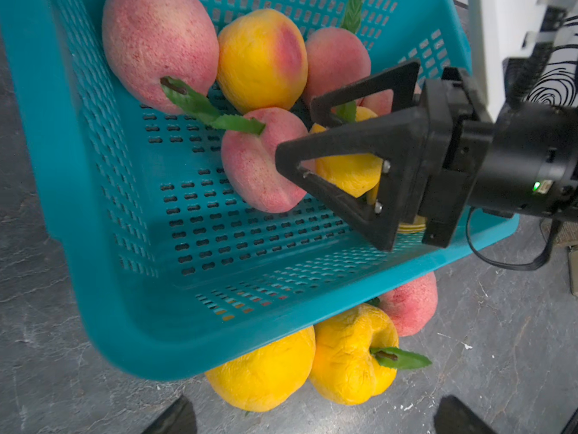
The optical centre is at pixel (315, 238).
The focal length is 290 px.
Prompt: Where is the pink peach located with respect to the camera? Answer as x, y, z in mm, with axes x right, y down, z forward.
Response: (-39, -52, 198)

